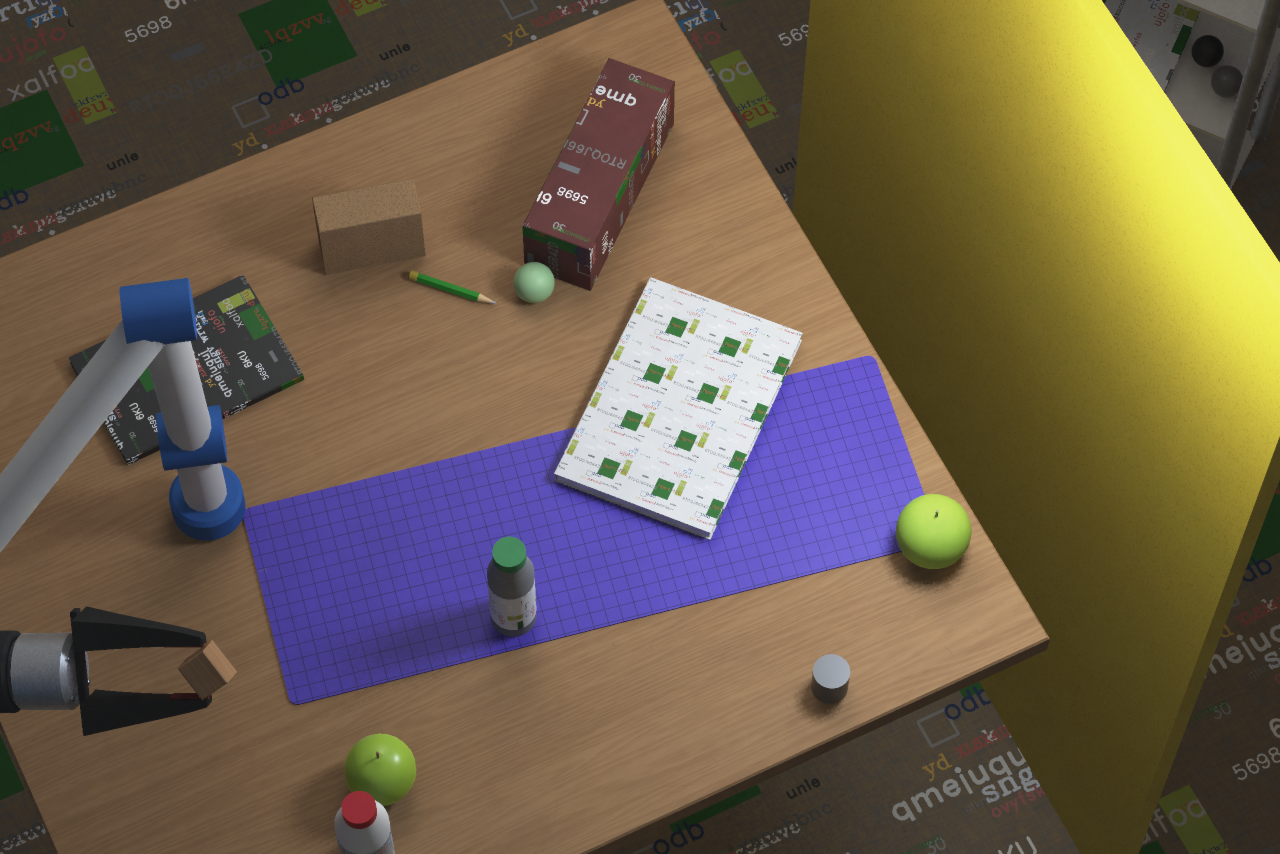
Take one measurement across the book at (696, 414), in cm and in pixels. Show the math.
Actual size: about 16.1 cm
Edge pixels: (603, 372), (754, 441)
Size in the image = sqrt((754 - 603)^2 + (441 - 372)^2) = 166 px
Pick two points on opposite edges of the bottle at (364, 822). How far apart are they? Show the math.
Actual size: about 4.7 cm
Edge pixels: (334, 822), (389, 822)
Size in the image = 389 - 334 = 55 px
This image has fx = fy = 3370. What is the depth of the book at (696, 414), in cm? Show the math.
Depth = focal length * actual size / size in the image = 3370 * 16.1 / 166 = 326.8 cm
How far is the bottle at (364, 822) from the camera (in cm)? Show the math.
Depth = focal length * actual size / size in the image = 3370 * 4.7 / 55 = 288.0 cm
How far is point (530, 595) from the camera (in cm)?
303.7
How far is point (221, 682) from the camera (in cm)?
277.5
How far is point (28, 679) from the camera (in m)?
2.78
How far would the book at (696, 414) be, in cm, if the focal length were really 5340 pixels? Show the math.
Depth = focal length * actual size / size in the image = 5340 * 16.1 / 166 = 517.9 cm
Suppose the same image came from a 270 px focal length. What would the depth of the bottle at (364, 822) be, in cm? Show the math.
Depth = focal length * actual size / size in the image = 270 * 4.7 / 55 = 23.1 cm
